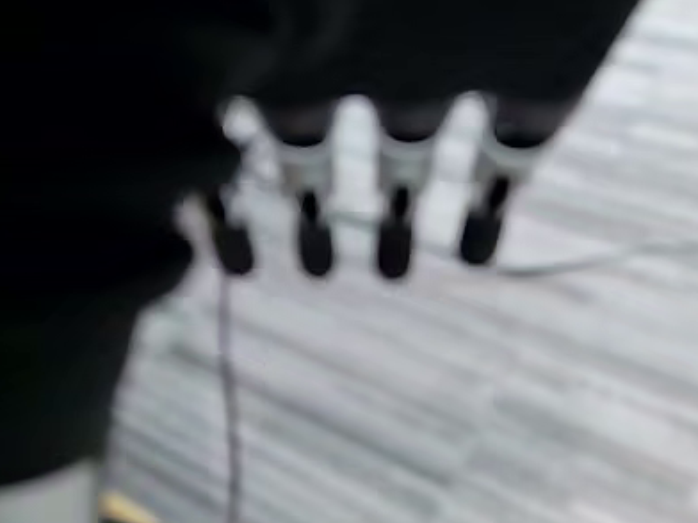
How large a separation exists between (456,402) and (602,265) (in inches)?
10.84

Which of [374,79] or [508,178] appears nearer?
[374,79]

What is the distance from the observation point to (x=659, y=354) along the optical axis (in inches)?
25.73

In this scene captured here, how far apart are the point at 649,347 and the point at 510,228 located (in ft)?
0.798

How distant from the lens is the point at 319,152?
140mm

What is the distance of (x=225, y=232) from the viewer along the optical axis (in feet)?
0.511

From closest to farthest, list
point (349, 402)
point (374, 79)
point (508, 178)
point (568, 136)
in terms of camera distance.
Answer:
1. point (374, 79)
2. point (508, 178)
3. point (349, 402)
4. point (568, 136)

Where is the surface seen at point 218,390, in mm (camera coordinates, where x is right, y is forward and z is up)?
(-168, 707, -165)

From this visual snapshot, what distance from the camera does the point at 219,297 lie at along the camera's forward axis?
79.8cm

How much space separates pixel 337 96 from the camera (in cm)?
10.6

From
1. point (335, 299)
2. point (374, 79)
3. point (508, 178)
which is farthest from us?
point (335, 299)

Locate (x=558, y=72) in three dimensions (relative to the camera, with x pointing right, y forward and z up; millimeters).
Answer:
(34, 97, 30)

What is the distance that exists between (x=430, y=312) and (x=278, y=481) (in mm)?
289

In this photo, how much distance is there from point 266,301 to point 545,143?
68.7 cm

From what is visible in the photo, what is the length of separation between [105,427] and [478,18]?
0.259ft

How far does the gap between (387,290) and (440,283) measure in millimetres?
73

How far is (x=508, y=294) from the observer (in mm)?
734

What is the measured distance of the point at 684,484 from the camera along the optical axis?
558 mm

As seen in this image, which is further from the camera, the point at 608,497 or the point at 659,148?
the point at 659,148

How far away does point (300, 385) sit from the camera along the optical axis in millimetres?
695

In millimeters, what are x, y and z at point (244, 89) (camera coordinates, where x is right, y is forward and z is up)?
(-13, 73, 21)

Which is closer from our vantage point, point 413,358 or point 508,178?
point 508,178

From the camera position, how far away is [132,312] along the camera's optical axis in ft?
0.232
